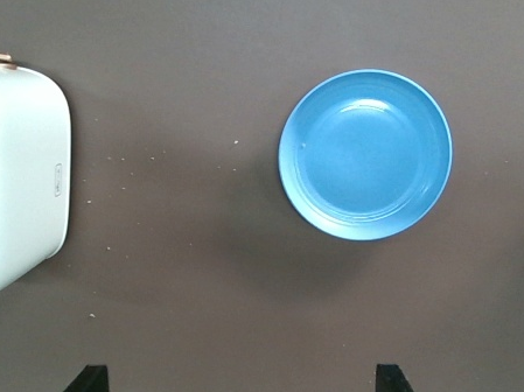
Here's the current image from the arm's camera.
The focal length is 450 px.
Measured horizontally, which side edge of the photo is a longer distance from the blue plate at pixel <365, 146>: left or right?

left

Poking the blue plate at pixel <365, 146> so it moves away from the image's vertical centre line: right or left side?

left

